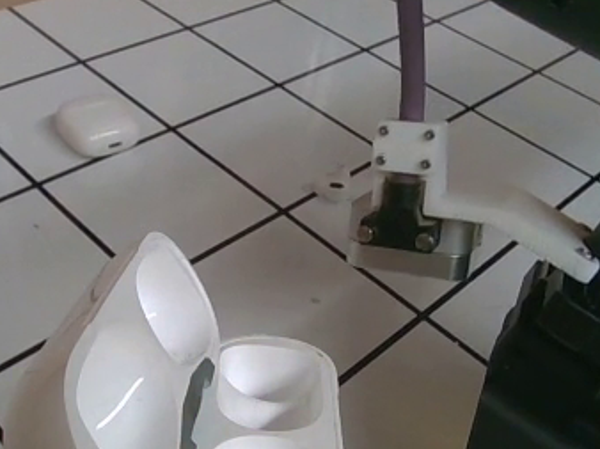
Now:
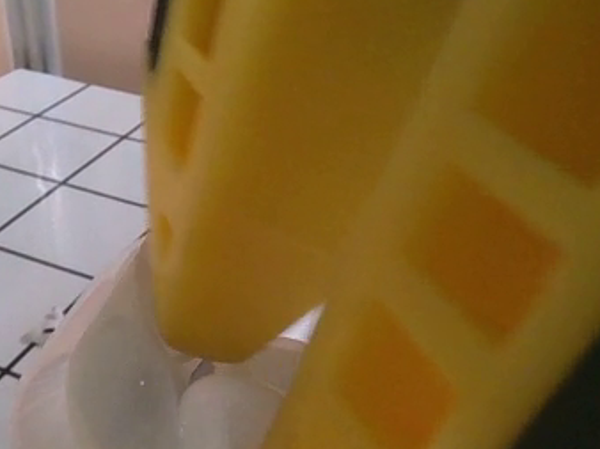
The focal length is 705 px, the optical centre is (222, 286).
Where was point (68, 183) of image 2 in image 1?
[370, 51]
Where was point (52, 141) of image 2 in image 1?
[359, 5]
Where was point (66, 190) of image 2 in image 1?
[367, 57]
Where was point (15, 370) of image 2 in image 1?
[292, 213]
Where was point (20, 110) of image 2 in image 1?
out of view
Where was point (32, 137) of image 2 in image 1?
out of view
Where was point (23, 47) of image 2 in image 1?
out of view
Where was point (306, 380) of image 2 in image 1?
moved
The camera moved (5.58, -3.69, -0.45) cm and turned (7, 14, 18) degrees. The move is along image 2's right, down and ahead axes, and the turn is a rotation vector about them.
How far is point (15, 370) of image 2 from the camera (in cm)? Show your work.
Match in image 1: (292, 213)
Lens distortion: small
With the camera's turn undone = (292, 213) rotated by (-7, -14, -18) degrees = (109, 307)
Shift in x = 109 - 15 = 94 px
Pixels from centre = 109 - 222 = -113 px
Depth = (focal length * move right - pixels from centre * move ahead) / shift = (705 * 5.58 - (-113) * (-0.45)) / 94 = (3933.9 - 50.85) / 94 = 3883.05 / 94 = 41.3 cm
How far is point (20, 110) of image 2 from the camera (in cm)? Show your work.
Match in image 1: out of view, so can't triangulate
Depth: about 69.9 cm
